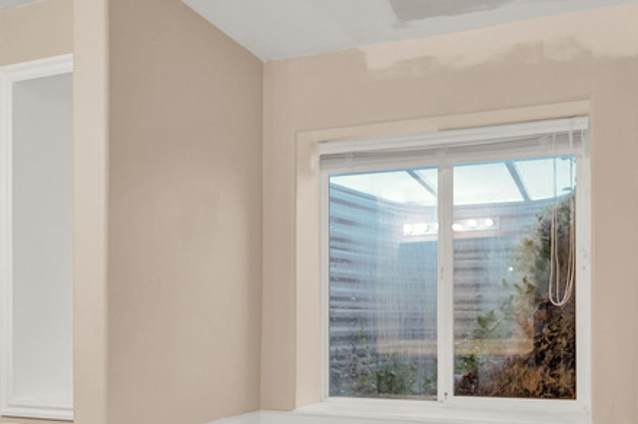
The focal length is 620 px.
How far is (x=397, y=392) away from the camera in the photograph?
2.83 meters

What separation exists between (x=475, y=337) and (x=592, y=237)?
2.26ft

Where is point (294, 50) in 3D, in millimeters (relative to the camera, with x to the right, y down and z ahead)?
(-84, -702, 2962)

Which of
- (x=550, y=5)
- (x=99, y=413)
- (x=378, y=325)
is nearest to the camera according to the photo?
(x=99, y=413)

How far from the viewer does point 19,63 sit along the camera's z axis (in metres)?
2.66

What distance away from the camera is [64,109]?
286cm

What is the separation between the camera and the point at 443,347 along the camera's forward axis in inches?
108

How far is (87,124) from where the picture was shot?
7.15ft

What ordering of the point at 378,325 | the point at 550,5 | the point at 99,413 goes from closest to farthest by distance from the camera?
the point at 99,413 < the point at 550,5 < the point at 378,325

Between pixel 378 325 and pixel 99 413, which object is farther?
pixel 378 325

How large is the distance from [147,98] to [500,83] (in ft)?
4.48

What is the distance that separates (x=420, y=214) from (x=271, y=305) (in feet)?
2.70

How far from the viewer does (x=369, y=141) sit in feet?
9.76

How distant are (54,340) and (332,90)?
5.27ft

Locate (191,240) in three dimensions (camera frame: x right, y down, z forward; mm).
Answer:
(-472, 126, 2480)

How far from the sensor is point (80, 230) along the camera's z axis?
2.15m

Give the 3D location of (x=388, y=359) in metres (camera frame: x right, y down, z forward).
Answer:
(0.34, 0.71, 2.88)

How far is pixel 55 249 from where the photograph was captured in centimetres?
274

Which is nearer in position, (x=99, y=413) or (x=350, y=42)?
(x=99, y=413)

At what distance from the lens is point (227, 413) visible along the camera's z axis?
8.50ft

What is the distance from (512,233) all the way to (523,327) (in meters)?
0.42

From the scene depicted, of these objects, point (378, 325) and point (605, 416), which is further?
point (378, 325)

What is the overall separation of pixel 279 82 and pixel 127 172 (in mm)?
1079
